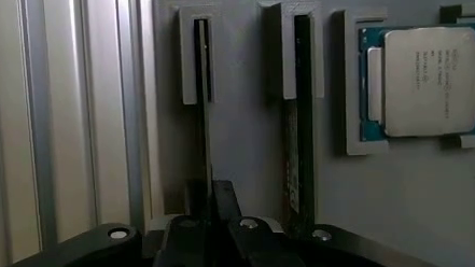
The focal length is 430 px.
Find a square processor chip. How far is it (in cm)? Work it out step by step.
Position in the image: (424, 74)
Edges: (423, 27), (427, 136)
Span in pixels = sqrt((427 - 423)**2 + (136 - 27)**2) = 109 px
Actual span ~ 4.2 cm
Depth = focal length * actual span / span in pixels = 430 * 4.2 / 109 = 16.6 cm
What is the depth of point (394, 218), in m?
0.18
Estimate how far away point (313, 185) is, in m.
0.16
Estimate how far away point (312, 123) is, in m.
0.15
